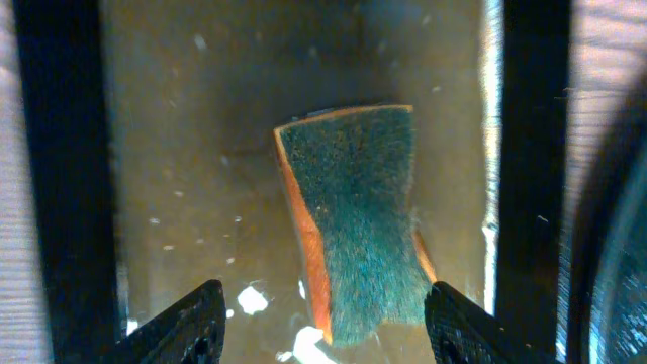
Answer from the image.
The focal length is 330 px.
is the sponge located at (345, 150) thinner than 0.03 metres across nope
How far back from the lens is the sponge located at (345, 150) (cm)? 11.9 centimetres
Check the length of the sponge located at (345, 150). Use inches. 3.3 inches
